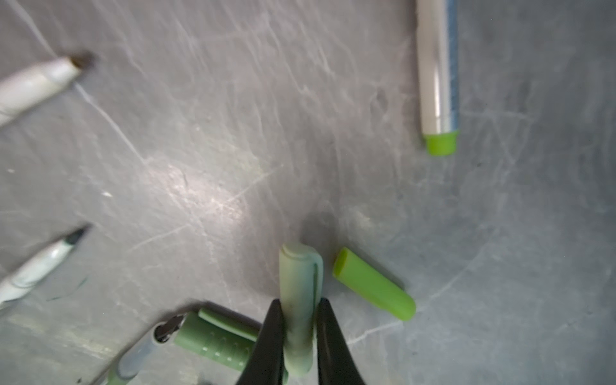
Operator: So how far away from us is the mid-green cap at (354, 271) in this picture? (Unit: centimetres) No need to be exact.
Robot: Roughly 9 centimetres from the viewpoint.
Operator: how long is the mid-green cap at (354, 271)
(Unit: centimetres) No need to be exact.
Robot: 4 centimetres.
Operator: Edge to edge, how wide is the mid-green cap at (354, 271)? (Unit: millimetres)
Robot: It measures about 12 millimetres.
